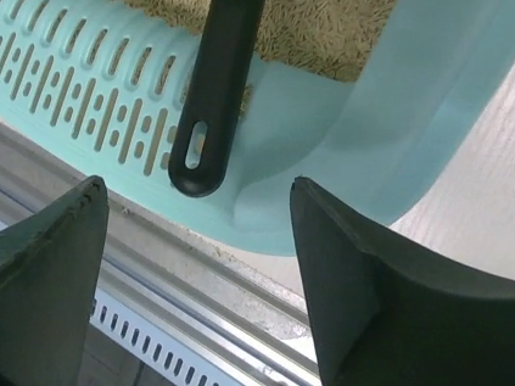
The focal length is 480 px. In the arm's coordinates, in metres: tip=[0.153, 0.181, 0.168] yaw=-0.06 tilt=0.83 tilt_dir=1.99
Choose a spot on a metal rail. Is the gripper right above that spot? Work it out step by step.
Metal rail: pixel (179, 322)
Going straight down, the gripper lands at: (251, 156)
Error right in the picture ≈ -0.095 m
Error up in the picture ≈ -0.160 m
Picture right, in the arm's axes = (cos(yaw), sin(yaw)) = (cos(-0.06), sin(-0.06)) = (0.998, -0.060)
Picture up, in the arm's axes = (-sin(yaw), cos(yaw)) = (0.060, 0.998)
Move = error right * picture right + error up * picture up = -0.095 * (0.998, -0.060) + (-0.160) * (0.060, 0.998) = (-0.104, -0.154) m
Goal = tip + move = (0.153, 0.181) + (-0.104, -0.154) = (0.049, 0.027) m
Length of the move = sqrt((-0.104)^2 + (-0.154)^2) = 0.186 m
Lined up (within 0.02 m)? 0.186 >= 0.02, so no
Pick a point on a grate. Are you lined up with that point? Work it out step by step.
Grate: pixel (57, 66)
Going straight down, the gripper lands at: (251, 156)
Error right in the picture ≈ -0.103 m
Error up in the picture ≈ 0.033 m
Picture right, in the arm's axes = (cos(yaw), sin(yaw)) = (cos(-0.06), sin(-0.06)) = (0.998, -0.060)
Picture up, in the arm's axes = (-sin(yaw), cos(yaw)) = (0.060, 0.998)
Move = error right * picture right + error up * picture up = -0.103 * (0.998, -0.060) + 0.033 * (0.060, 0.998) = (-0.101, 0.039) m
Goal = tip + move = (0.153, 0.181) + (-0.101, 0.039) = (0.052, 0.220) m
Length of the move = sqrt((-0.101)^2 + 0.039^2) = 0.108 m
Lined up (within 0.02 m)? 0.108 >= 0.02, so no
